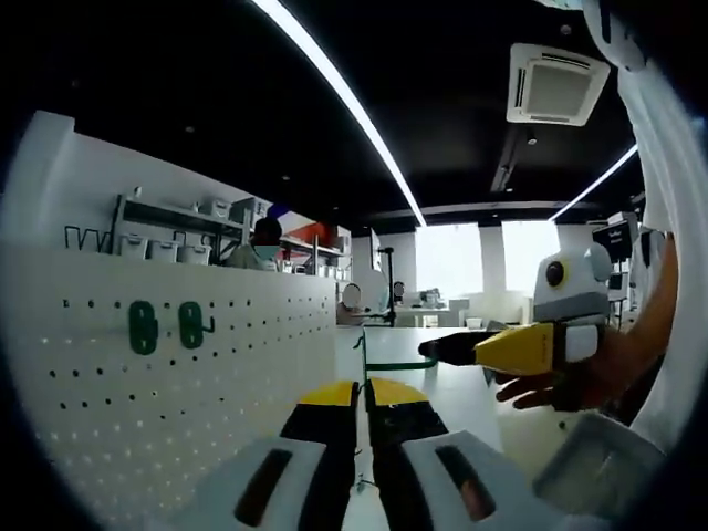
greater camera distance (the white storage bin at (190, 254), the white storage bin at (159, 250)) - the white storage bin at (190, 254)
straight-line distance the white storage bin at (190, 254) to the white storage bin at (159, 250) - 0.355 m
